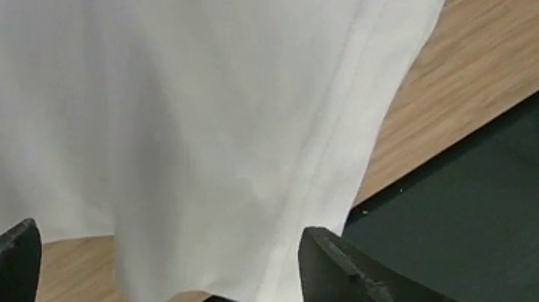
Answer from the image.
Distance from the fingertips to the white t-shirt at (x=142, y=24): 6 centimetres.
